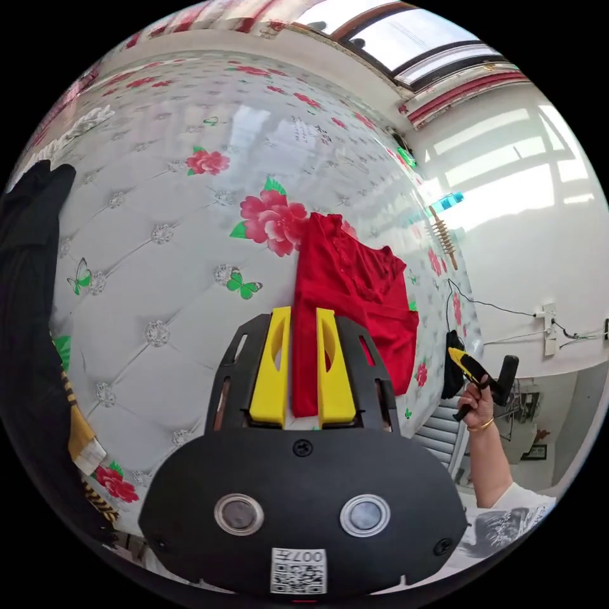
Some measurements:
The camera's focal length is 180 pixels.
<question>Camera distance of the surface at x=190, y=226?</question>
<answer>Approximately 20.3 centimeters.</answer>
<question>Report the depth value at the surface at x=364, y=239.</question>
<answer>About 39.4 centimeters.</answer>
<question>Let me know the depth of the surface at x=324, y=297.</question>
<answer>Estimated at 28.8 centimeters.</answer>
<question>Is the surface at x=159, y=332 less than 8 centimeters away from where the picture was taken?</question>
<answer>No</answer>
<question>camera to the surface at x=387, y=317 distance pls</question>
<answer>Estimated at 38.0 centimeters.</answer>
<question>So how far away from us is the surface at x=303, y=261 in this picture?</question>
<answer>Maybe 28.3 centimeters.</answer>
